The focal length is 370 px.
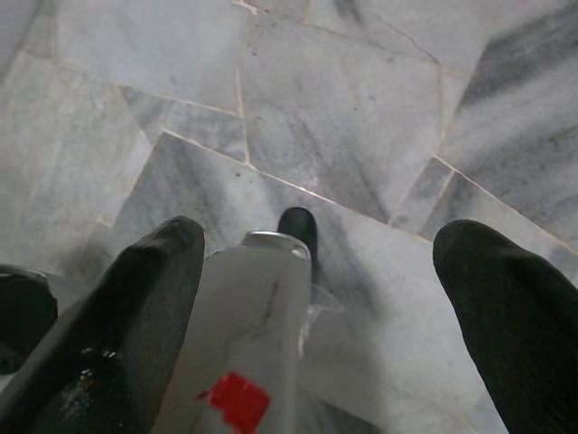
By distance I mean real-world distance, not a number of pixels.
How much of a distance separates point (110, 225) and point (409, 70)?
598mm

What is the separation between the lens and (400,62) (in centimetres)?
62.1

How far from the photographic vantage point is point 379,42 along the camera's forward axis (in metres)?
0.624

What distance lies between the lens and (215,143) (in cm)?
64.9

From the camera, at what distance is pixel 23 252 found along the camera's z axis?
0.679 m

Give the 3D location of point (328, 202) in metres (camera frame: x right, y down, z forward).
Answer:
(0.067, -0.022, 0.628)

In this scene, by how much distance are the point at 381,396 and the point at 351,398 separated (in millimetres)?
51

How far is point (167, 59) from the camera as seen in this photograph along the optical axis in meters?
0.660

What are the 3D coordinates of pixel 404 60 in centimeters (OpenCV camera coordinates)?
(19.7, -26.5, 62.0)

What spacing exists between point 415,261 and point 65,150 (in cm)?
66.6

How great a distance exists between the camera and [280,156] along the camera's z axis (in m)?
0.637

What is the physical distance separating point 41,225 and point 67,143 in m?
0.162

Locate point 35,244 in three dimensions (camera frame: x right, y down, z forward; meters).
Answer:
(-0.474, 0.055, 0.678)

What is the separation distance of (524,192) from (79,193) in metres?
0.785

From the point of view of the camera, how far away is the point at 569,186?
0.601 meters

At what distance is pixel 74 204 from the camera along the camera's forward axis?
0.673 meters

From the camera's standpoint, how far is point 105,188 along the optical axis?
0.669m

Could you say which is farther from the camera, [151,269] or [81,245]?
[81,245]

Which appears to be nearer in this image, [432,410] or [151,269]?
[151,269]

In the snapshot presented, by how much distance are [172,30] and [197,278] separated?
27.16 inches
